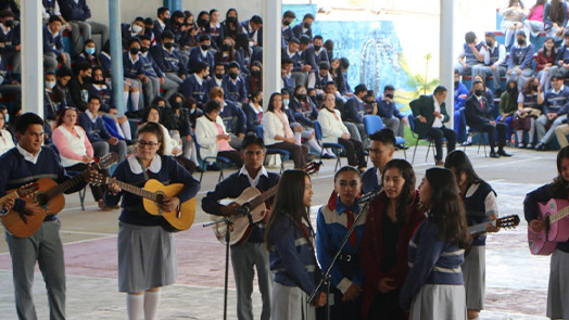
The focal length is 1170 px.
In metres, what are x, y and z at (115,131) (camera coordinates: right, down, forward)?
(-2.88, -0.48, 20.06)

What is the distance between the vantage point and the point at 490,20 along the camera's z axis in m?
42.7

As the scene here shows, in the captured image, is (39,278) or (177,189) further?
(39,278)

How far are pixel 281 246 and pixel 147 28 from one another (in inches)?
739

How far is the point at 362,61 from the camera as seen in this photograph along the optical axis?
123 ft

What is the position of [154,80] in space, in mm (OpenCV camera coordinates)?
(-2614, -1597, 23672)

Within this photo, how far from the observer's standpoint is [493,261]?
13.2m

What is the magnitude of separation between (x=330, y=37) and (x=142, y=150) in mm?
28304

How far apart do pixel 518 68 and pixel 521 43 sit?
111 centimetres

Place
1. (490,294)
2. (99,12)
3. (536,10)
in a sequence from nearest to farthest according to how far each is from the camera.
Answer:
1. (490,294)
2. (99,12)
3. (536,10)

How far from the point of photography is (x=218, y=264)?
13.1 metres

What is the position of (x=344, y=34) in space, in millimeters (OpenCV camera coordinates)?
(1909, -3989, 37148)

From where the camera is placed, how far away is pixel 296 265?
700cm

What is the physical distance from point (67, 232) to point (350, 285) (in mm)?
8860

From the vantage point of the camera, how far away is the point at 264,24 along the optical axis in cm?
2221

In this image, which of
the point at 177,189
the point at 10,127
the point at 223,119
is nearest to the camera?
the point at 177,189

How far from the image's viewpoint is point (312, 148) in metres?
23.0

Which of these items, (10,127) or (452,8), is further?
(452,8)

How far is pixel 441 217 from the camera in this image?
666 cm

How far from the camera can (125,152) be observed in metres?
19.7

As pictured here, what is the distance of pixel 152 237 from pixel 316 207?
9.05 m

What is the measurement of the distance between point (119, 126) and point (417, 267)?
14.4 m

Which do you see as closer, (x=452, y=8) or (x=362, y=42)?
(x=452, y=8)
